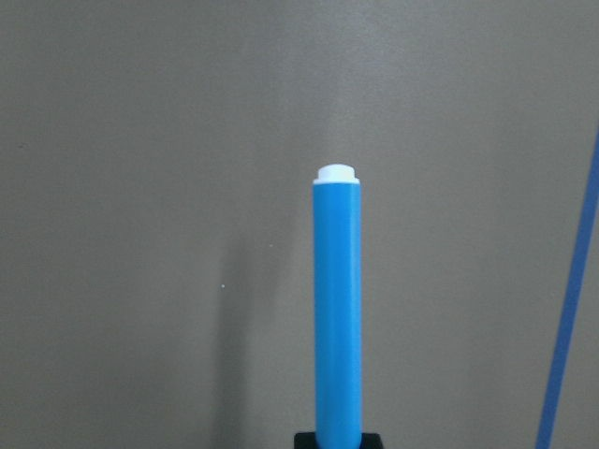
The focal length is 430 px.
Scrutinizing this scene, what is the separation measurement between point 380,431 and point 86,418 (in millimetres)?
163

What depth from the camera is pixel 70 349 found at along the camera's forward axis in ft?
0.739

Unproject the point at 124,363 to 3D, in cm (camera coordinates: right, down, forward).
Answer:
(-9.4, 7.5, 23.0)

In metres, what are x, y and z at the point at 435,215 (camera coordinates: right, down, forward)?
(0.079, -0.004, 0.252)

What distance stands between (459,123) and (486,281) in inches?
3.75

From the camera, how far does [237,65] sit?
233 mm

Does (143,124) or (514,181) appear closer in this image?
(143,124)

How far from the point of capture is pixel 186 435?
9.30 inches

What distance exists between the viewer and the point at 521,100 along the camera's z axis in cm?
25.7

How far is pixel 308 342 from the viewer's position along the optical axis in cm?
24.4

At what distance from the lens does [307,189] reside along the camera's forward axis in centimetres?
24.1

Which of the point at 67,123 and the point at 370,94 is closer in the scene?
the point at 67,123

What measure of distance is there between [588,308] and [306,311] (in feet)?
0.585

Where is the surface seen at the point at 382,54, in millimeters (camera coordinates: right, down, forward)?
(47, -95, 244)

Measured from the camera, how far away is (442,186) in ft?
0.827

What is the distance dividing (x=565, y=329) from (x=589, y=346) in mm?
20

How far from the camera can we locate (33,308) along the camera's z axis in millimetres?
222

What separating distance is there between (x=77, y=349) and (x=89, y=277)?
38 mm

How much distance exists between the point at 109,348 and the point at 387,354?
0.153 metres

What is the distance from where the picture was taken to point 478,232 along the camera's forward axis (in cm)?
25.6
